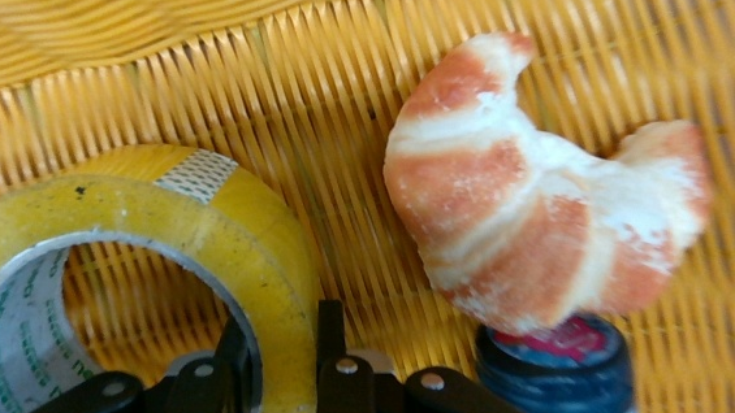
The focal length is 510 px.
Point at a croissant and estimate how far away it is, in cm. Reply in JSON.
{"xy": [527, 207], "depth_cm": 14.0}
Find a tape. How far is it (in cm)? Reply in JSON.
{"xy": [148, 221], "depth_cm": 12.2}
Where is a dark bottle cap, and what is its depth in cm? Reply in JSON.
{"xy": [558, 368], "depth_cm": 15.4}
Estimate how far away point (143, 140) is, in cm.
18.3
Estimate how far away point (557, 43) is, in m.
0.171
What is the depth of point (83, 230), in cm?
12.2
